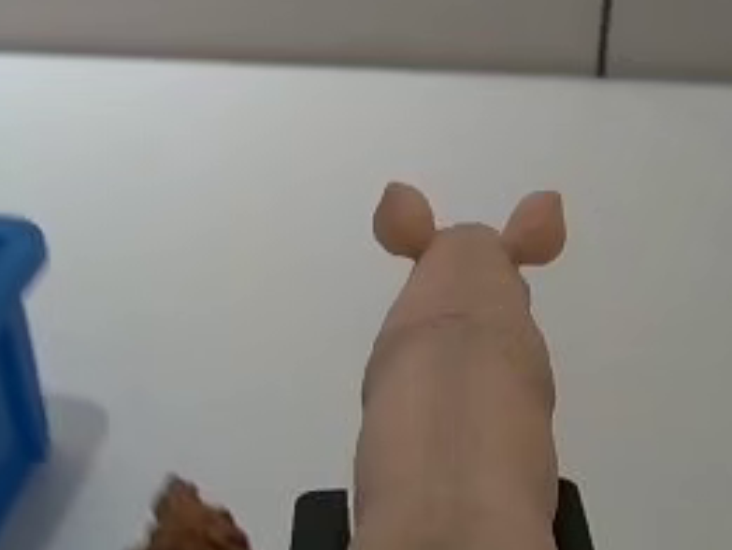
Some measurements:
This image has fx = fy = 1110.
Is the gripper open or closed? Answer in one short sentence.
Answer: The gripper is partly open, with its fingers apart.
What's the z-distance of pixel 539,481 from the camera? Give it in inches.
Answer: 5.9
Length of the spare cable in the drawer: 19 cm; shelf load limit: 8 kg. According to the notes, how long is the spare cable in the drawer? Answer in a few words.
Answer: 19 cm long
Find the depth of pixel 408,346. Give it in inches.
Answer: 6.5
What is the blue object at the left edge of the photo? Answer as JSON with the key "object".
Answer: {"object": "plastic container"}
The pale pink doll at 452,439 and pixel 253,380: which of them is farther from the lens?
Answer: pixel 253,380
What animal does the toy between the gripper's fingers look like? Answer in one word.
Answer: Pig
